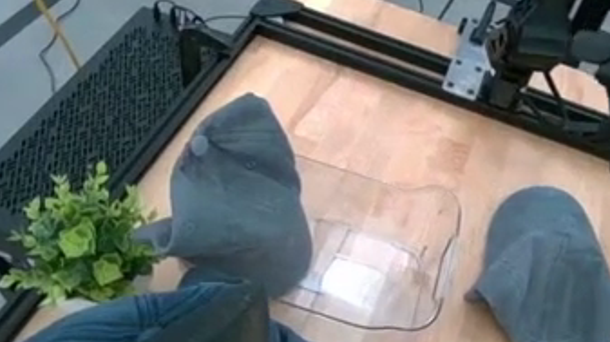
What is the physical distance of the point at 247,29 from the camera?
86.8 cm

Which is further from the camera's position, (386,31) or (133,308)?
(386,31)

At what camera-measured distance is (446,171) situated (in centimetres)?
74.5

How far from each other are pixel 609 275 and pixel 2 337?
597 millimetres

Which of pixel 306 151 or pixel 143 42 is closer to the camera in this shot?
pixel 306 151

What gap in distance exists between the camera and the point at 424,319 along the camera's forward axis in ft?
1.995

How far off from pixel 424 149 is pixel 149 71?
66.2cm

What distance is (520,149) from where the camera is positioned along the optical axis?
78.3 centimetres

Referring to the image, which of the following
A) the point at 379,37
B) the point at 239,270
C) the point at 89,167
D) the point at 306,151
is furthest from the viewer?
the point at 89,167

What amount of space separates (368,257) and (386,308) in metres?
0.064

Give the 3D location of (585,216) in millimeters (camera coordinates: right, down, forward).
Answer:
(341, 54, 671)

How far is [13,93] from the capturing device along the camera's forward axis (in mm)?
1957

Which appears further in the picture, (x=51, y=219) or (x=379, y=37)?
(x=379, y=37)

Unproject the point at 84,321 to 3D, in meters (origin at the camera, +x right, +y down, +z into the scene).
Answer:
(-0.136, 0.095, 0.386)

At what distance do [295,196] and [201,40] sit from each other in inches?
14.96

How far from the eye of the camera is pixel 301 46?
2.847 ft

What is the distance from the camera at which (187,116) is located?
765 millimetres

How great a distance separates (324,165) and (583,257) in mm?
324

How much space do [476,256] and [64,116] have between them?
0.803m

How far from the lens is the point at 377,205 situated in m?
0.701

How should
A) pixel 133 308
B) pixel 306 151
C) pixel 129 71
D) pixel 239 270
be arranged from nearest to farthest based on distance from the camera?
pixel 133 308
pixel 239 270
pixel 306 151
pixel 129 71

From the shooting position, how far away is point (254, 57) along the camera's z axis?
85.5 centimetres

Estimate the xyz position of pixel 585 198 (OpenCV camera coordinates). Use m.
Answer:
(0.372, 0.035, 0.733)
